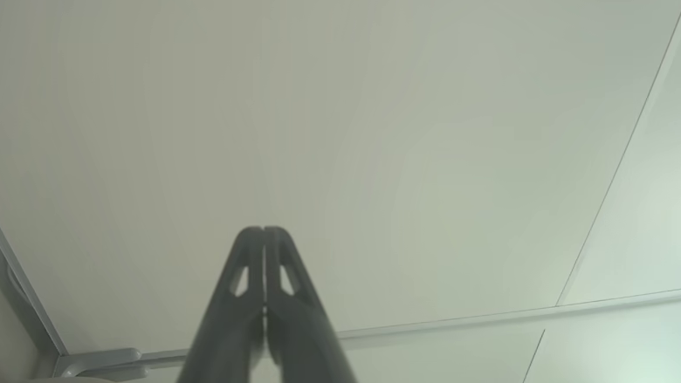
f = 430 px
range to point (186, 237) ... 73.8 cm.
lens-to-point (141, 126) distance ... 59.7 cm.
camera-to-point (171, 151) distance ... 63.1 cm.
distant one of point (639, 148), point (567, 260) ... Point (567, 260).
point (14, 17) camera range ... 47.2 cm.
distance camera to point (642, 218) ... 85.6 cm.
